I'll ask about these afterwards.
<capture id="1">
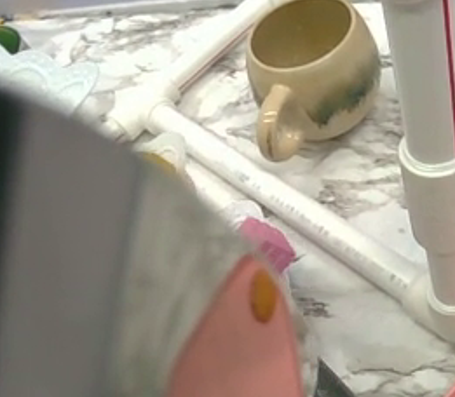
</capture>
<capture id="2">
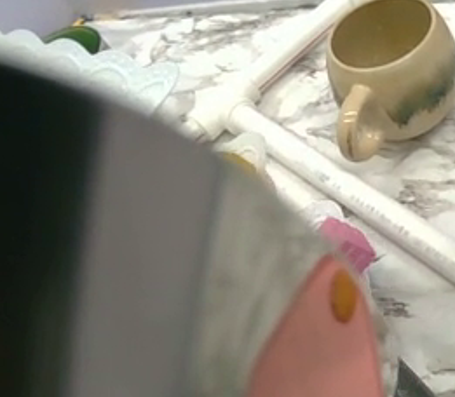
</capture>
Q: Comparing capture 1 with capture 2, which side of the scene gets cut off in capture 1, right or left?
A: left
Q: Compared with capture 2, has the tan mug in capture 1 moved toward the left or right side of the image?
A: left
